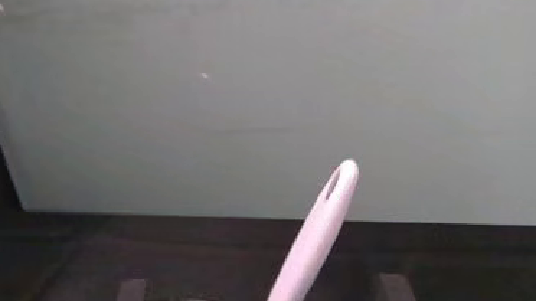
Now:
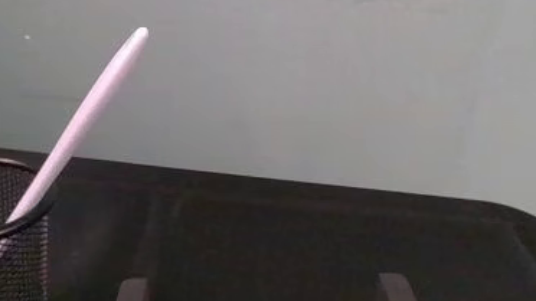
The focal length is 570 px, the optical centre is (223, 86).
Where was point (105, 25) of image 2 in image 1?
[281, 49]
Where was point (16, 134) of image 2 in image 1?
[212, 172]
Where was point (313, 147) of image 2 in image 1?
out of view
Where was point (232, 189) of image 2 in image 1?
[466, 248]
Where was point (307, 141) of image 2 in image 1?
out of view
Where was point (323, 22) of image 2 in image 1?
out of view
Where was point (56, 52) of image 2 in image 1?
[236, 86]
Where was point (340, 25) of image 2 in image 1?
out of view
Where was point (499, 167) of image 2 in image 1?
out of view
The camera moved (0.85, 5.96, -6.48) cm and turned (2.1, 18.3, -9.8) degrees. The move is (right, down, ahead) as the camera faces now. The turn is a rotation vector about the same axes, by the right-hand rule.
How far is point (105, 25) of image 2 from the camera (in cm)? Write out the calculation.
In image 1: (281, 49)
Lens distortion: small
Without the rotation = (281, 49) rotated by (-2.1, -18.3, 9.8) degrees = (101, 64)
Parallax in y = 64 - 25 = 39 px
Pixels from centre = 64 - 86 = -22 px
Depth = (focal length · move down - pixels from centre · move ahead) / parallax = (570 · 5.96 - (-22) · (-6.48)) / 39 = (3397.2 - 142.56) / 39 = 3254.64 / 39 = 83.5 cm
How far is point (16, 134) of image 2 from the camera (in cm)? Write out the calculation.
In image 1: (212, 172)
Lens distortion: small
Without the rotation = (212, 172) rotated by (-2.1, -18.3, 9.8) degrees = (4, 180)
Parallax in y = 180 - 134 = 46 px
Pixels from centre = 180 - 86 = 94 px
Depth = (focal length · move down - pixels from centre · move ahead) / parallax = (570 · 5.96 - 94 · (-6.48)) / 46 = (3397.2 - (-609.12)) / 46 = 4006.32 / 46 = 87.1 cm
